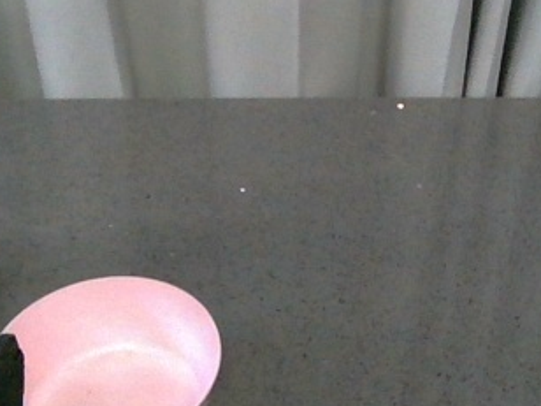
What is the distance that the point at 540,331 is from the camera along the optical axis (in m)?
0.444

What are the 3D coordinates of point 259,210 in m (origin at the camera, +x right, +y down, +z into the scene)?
(-0.009, 0.006, 0.556)

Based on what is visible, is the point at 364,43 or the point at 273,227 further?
the point at 364,43

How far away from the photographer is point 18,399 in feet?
0.324

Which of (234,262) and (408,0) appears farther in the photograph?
(408,0)

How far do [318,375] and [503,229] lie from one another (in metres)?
0.210

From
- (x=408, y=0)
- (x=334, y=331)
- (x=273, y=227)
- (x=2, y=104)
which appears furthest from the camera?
(x=2, y=104)

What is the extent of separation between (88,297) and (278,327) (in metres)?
0.119

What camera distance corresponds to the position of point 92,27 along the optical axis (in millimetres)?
679

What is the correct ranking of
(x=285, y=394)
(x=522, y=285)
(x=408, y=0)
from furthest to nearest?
(x=408, y=0), (x=522, y=285), (x=285, y=394)

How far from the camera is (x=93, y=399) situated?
0.392 m

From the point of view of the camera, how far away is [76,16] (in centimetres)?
67.2

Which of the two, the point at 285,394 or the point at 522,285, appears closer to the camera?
the point at 285,394

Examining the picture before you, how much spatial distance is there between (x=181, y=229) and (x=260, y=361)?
5.86 inches

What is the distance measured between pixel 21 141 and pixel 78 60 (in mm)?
107

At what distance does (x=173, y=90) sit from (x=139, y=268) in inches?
11.74

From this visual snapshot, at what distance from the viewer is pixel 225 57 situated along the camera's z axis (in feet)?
2.309

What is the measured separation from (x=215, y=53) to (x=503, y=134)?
0.292m

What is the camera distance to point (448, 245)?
0.517m

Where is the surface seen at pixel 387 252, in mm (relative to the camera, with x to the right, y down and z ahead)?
(85, 36, 510)

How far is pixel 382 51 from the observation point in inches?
27.94

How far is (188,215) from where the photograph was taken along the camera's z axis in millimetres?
549

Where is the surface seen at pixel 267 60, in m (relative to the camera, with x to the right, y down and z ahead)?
(-0.003, -0.142, 0.699)
